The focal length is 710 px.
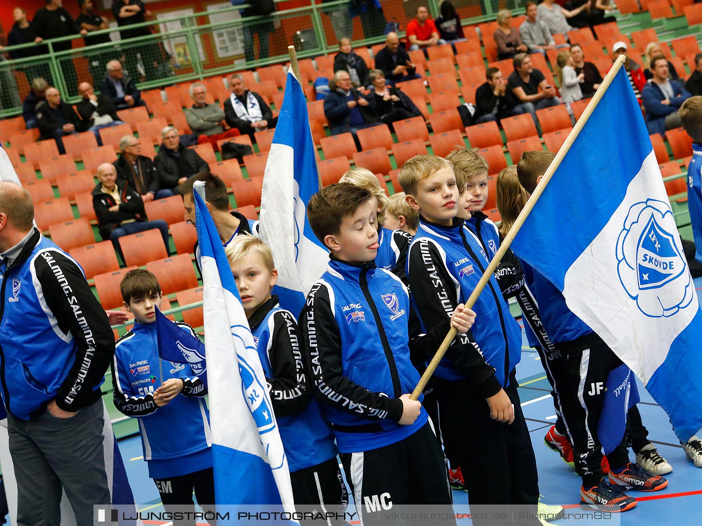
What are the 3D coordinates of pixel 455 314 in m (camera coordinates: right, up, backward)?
(0.40, -0.20, -2.67)

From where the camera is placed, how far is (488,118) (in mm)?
10710

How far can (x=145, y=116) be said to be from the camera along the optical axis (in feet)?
37.5

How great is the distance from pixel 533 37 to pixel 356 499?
12561 mm

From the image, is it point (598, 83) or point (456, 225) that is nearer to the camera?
point (456, 225)

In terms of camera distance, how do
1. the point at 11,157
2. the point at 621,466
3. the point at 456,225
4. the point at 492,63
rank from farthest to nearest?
the point at 492,63 > the point at 11,157 > the point at 621,466 > the point at 456,225

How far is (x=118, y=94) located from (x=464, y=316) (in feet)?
33.9

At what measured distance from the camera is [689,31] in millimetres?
15090

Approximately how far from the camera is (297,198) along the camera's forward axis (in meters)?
3.61

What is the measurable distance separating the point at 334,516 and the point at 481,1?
13656 mm

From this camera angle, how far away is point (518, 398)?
10.4 feet

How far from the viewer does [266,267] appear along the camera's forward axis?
292cm

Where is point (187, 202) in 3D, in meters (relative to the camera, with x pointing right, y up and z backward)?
(-0.88, 0.33, -3.82)

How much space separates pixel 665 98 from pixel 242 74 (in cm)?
693

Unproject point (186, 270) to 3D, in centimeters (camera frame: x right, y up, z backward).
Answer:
(-174, -8, -747)

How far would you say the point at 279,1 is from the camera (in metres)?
13.5

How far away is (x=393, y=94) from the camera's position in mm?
10690

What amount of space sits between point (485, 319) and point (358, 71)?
9146mm

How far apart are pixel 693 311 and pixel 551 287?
0.77 metres

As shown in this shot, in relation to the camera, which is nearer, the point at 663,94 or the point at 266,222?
the point at 266,222

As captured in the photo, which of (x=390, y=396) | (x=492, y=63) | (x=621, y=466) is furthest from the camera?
(x=492, y=63)

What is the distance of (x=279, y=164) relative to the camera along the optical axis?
3538 millimetres

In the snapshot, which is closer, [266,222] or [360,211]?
[360,211]
